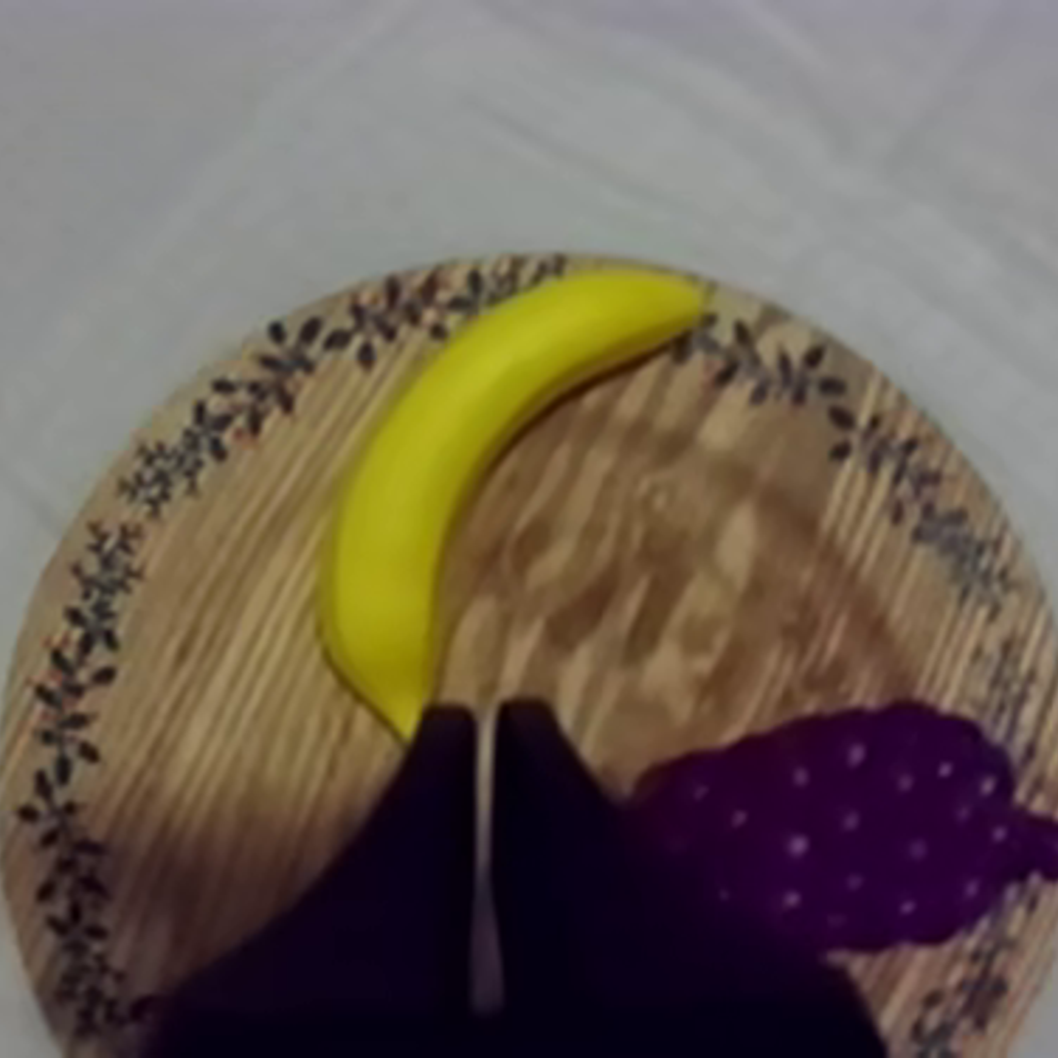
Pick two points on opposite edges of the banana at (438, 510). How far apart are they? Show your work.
True span ≈ 13.9 cm
Edge pixels: (331, 664), (609, 268)
Span in the image = √((609 - 331)² + (664 - 268)²) = 484 px
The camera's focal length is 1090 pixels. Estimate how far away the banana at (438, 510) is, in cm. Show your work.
Distance = focal length × true span / span in the image = 1090 × 13.9 / 484 = 31.3 cm
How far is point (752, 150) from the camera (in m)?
0.361
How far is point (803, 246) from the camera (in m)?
0.350
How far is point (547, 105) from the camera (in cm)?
37.1
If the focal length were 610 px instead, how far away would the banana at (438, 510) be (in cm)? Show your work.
Distance = focal length × true span / span in the image = 610 × 13.9 / 484 = 17.5 cm
